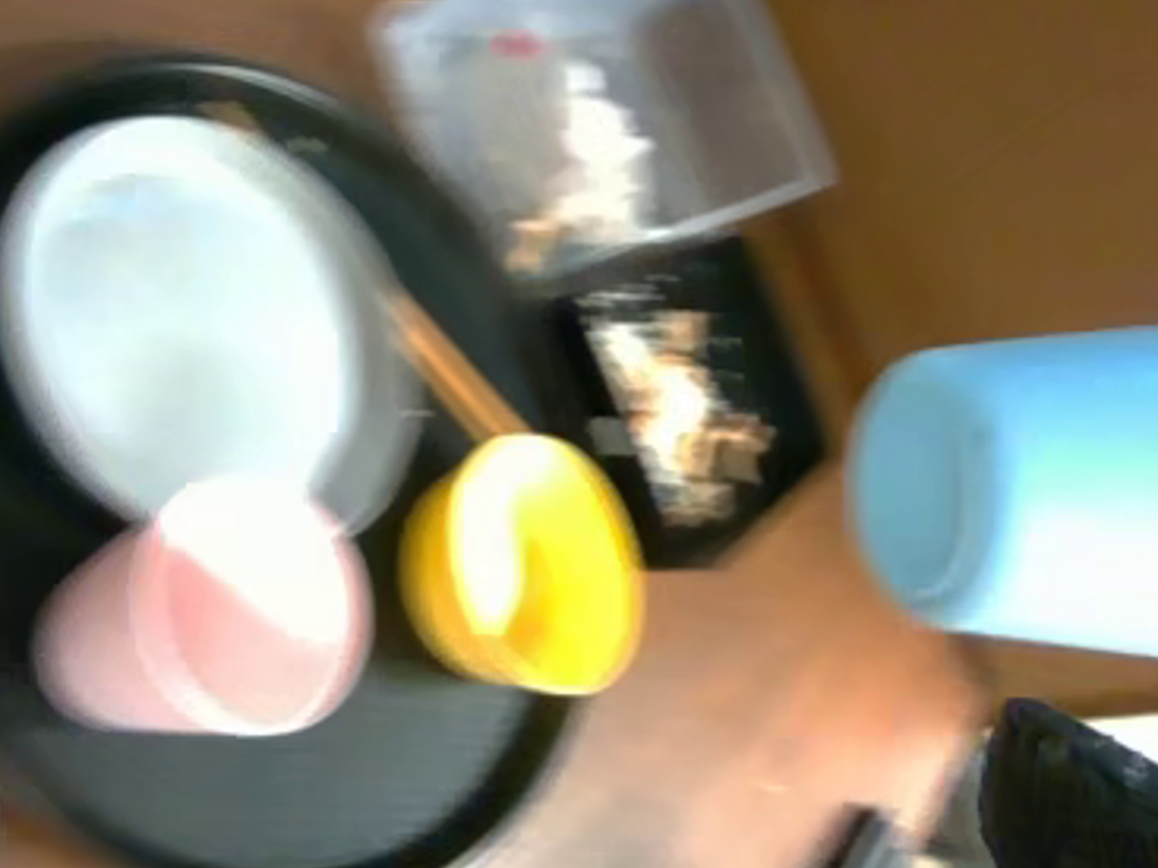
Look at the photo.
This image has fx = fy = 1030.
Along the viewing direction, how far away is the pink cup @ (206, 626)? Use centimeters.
I'd estimate 33.1cm.

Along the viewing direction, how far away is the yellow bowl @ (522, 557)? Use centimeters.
I'd estimate 52.5cm.

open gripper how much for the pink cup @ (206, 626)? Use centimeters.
About 7.0cm.

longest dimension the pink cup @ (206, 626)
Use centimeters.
I make the pink cup @ (206, 626) about 9.8cm.

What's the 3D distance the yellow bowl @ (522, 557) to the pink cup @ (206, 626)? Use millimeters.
That's roughly 222mm.

